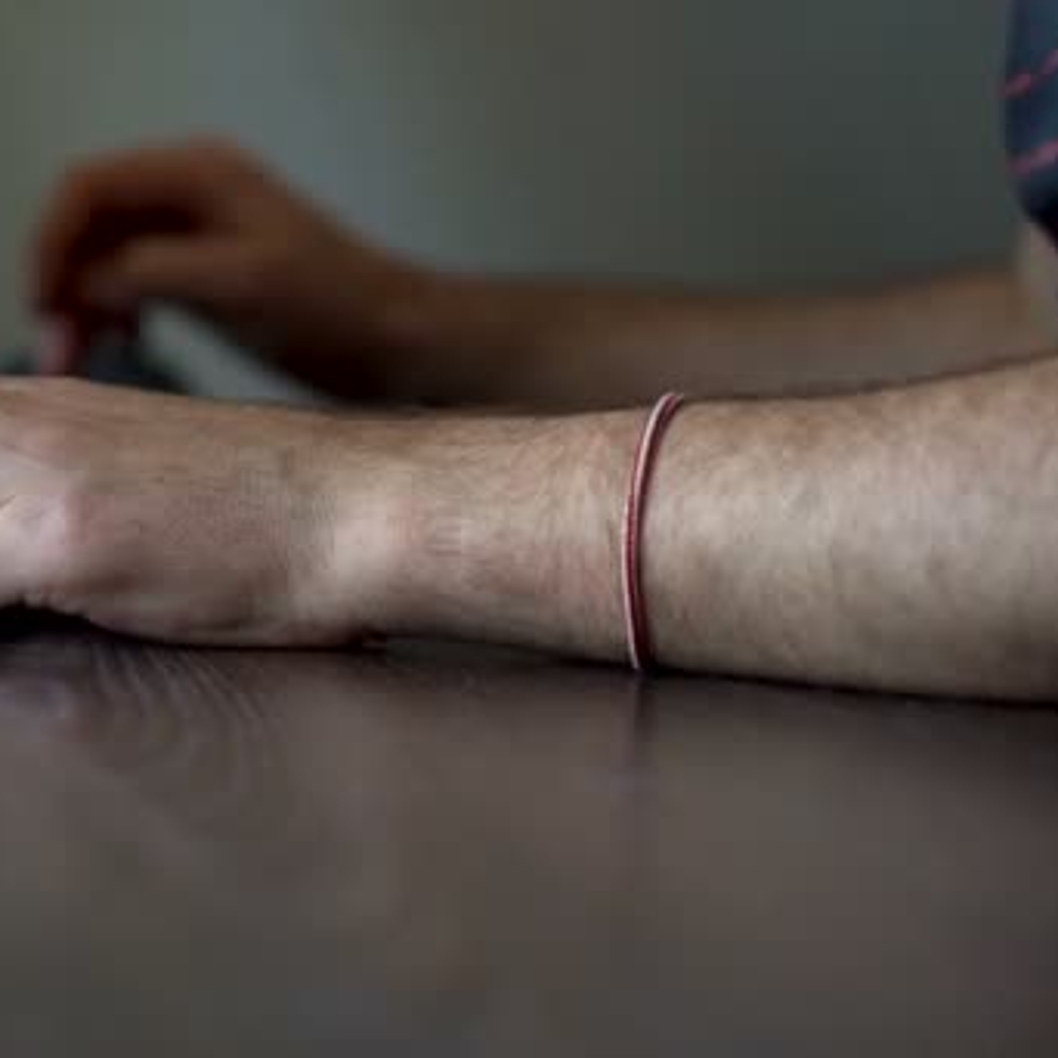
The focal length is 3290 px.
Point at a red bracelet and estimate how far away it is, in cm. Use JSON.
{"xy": [635, 536], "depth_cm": 78.2}
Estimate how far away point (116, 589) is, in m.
0.808
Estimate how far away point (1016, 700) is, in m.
0.767
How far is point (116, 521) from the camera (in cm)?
80.4
